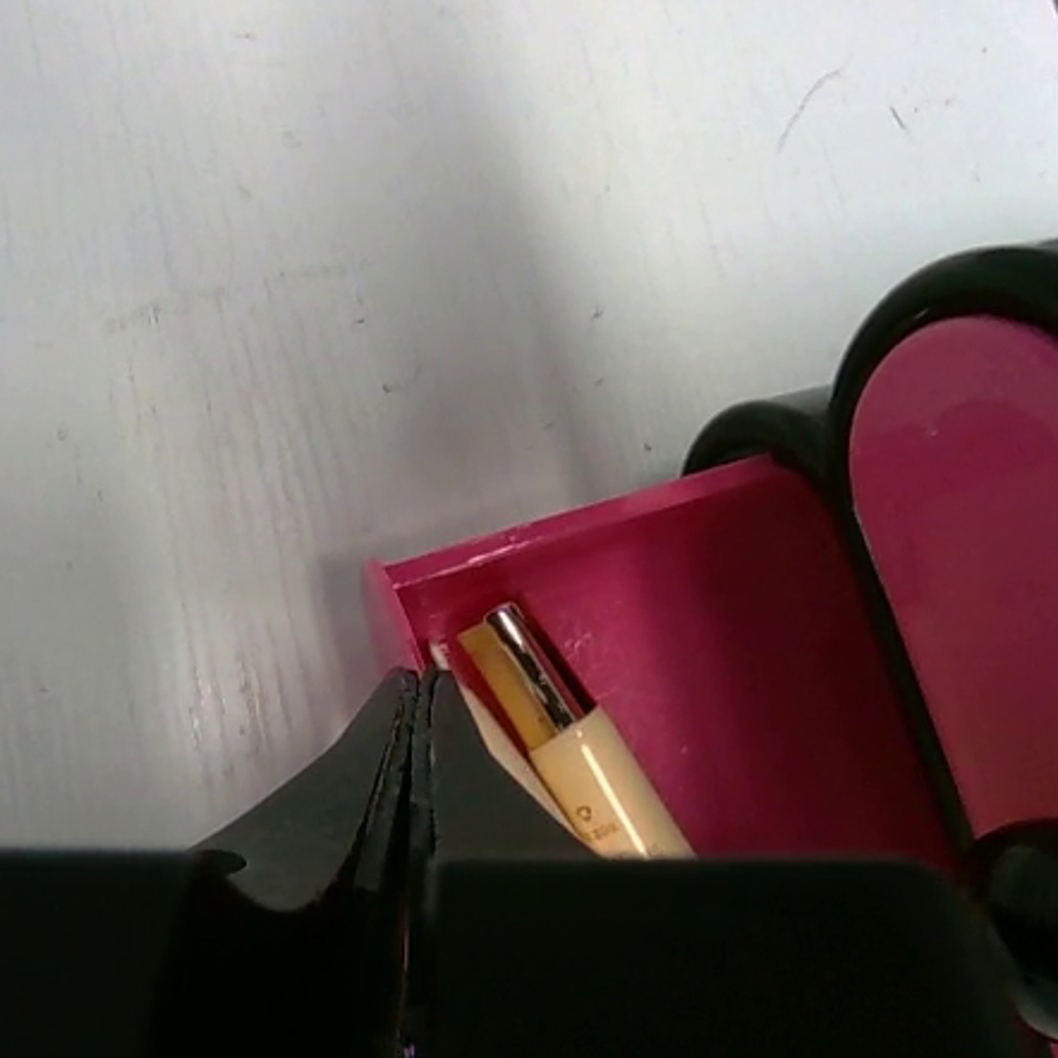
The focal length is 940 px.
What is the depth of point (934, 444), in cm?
14.8
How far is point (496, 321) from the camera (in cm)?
23.4
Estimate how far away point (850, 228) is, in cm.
27.0
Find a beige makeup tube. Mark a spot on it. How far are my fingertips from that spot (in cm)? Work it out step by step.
Where the fingertips would meet: at (420, 693), depth ≈ 14.9 cm
Beige makeup tube: at (594, 779), depth ≈ 18.7 cm
Ahead = object depth − fingertip depth = 18.7 − 14.9 = 3.8 cm
Right of the fingertips ≈ 3.3 cm
Down from the fingertips ≈ 2.1 cm
Straight-line distance = √(ahead² + right² + down²) = √(3.8² + 3.3² + 2.1²) = 5.5 cm
